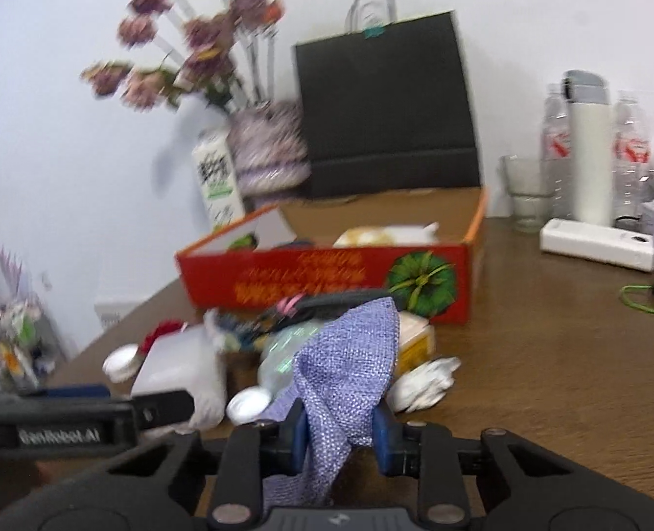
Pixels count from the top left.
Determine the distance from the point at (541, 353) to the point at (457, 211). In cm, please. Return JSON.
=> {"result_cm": 27.5}
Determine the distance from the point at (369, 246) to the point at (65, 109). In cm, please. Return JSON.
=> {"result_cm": 113.8}
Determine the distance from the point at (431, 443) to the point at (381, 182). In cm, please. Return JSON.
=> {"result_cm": 47.7}
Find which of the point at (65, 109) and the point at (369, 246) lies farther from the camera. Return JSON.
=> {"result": "point at (65, 109)"}
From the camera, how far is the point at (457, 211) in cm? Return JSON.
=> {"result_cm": 46.5}
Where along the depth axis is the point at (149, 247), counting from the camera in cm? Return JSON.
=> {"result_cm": 91.8}
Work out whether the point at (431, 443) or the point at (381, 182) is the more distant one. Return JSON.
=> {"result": "point at (381, 182)"}
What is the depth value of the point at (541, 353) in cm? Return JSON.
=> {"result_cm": 22.7}
